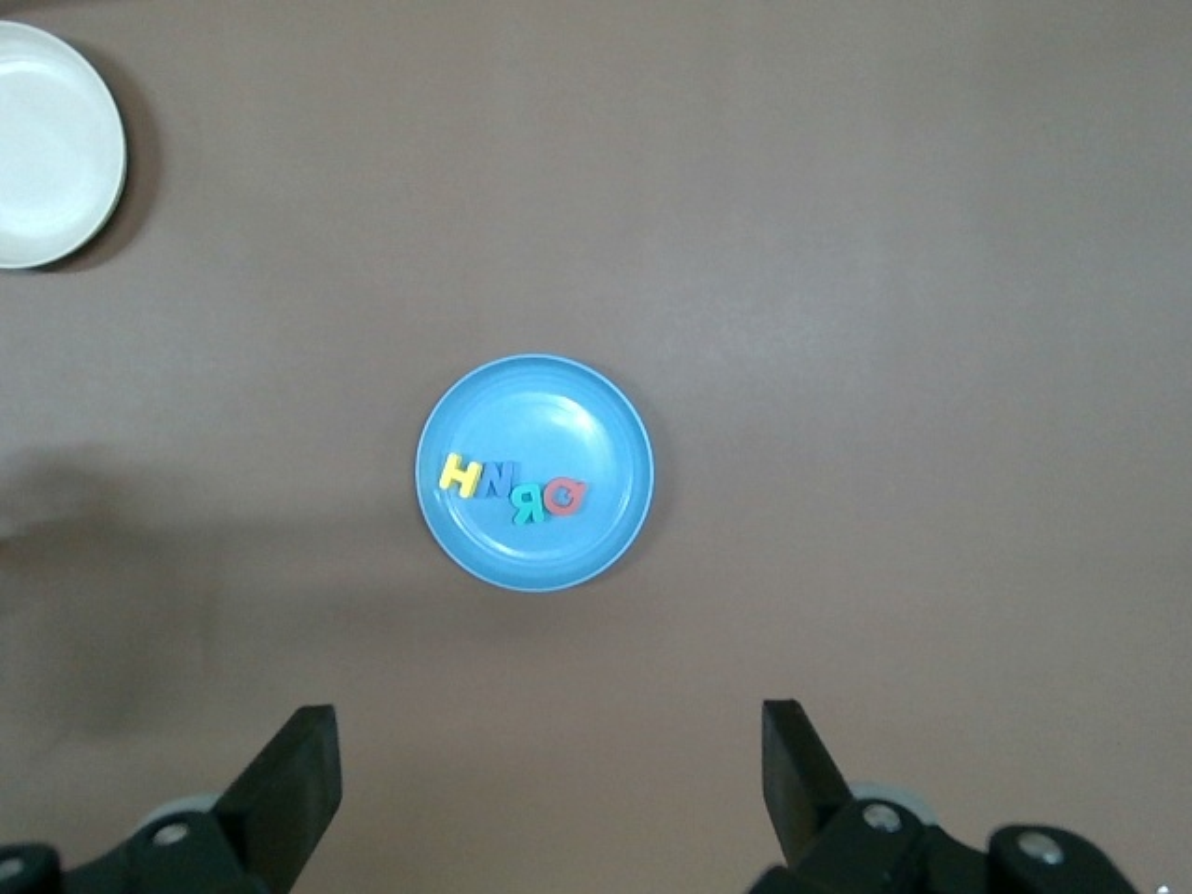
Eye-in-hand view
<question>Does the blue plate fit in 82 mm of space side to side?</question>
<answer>No.</answer>
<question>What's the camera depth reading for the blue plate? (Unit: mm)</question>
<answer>614 mm.</answer>
